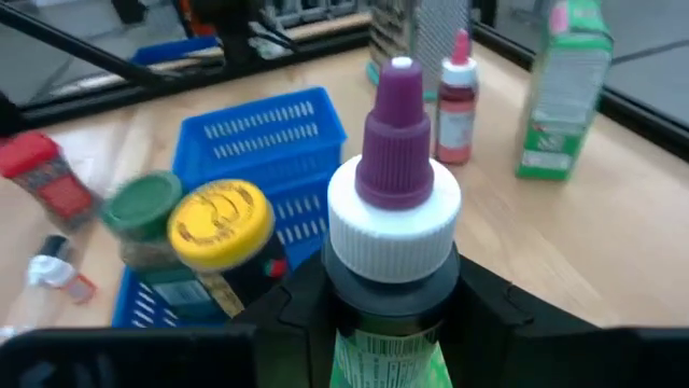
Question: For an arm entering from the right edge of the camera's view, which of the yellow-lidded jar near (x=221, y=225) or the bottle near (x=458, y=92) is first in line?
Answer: the bottle

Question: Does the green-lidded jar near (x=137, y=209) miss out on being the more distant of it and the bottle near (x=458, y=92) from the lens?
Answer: yes

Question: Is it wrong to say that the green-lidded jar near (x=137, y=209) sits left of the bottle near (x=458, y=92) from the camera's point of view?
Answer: no

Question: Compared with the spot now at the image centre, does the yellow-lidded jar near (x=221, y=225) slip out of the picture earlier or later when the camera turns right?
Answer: earlier

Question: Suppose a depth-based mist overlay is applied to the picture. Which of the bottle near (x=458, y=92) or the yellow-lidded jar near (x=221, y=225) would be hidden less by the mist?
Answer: the yellow-lidded jar

